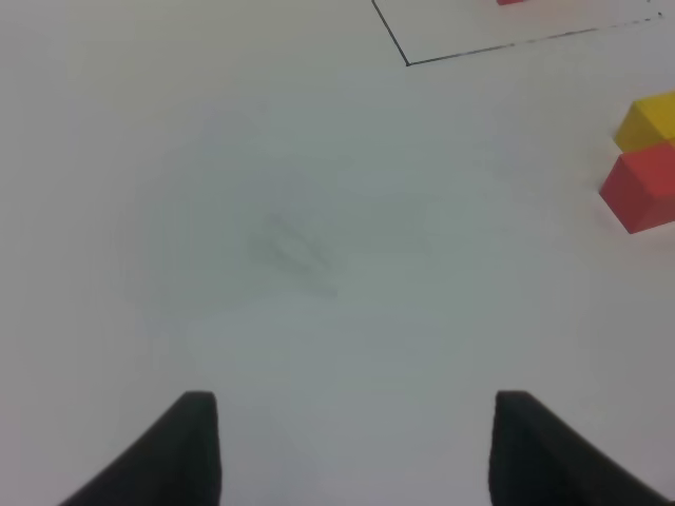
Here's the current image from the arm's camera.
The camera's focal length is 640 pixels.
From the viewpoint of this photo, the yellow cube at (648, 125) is 45.2 cm away.
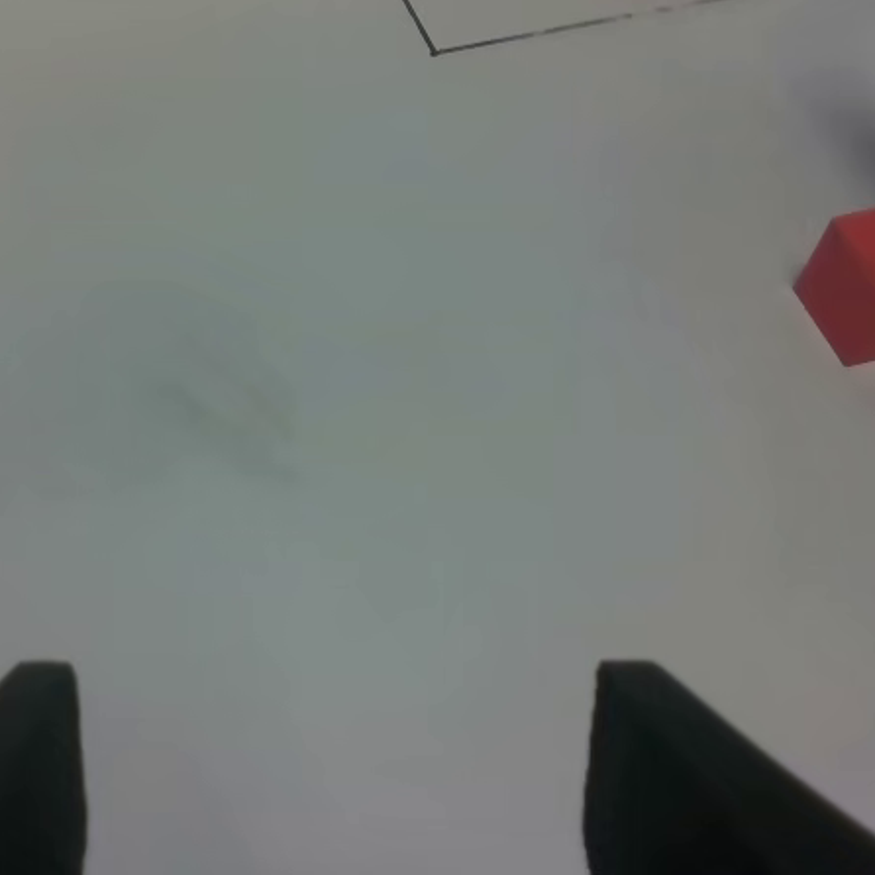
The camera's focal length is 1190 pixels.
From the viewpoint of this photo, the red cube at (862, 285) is 41.9 cm away.
